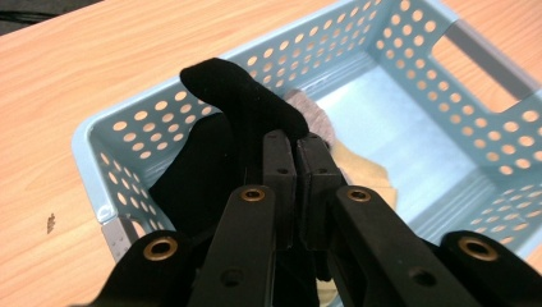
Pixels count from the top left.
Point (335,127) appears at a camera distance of 27.2 cm.
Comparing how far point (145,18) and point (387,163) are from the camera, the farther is point (145,18).
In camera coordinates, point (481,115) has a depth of 23.9 cm.
